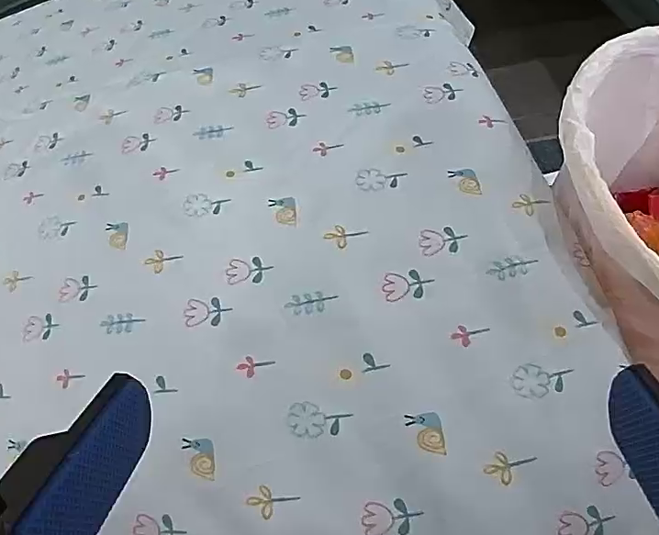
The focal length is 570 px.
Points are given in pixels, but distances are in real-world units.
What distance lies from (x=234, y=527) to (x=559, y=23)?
114.3 centimetres

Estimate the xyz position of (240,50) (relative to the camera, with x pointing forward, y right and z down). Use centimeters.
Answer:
(38.0, -6.5, -15.4)

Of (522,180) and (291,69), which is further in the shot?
(291,69)

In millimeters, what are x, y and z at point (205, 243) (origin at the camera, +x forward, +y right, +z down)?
(294, -66, -12)

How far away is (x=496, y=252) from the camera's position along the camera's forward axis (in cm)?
26.5

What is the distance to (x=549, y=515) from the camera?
0.653ft

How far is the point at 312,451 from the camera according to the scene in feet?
0.750

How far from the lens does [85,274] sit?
29.2 centimetres

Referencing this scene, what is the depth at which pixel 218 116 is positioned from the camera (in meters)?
0.345

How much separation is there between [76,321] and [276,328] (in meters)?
0.110

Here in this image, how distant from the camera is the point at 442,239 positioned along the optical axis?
10.81 inches

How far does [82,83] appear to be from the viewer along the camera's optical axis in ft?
1.287

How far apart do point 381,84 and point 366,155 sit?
0.200 ft

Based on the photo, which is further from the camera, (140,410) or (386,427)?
(386,427)

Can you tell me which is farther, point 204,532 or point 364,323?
point 364,323

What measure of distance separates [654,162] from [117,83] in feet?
1.382

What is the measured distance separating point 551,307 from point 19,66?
459mm

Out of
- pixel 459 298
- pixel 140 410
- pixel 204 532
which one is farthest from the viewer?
pixel 459 298

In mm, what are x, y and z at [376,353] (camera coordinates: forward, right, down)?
(248, 21, 38)

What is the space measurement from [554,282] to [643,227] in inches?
7.30

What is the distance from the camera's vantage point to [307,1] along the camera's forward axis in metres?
0.405

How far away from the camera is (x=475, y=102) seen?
12.61 inches

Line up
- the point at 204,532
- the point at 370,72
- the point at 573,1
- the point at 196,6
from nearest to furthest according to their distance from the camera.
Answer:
the point at 204,532, the point at 370,72, the point at 196,6, the point at 573,1
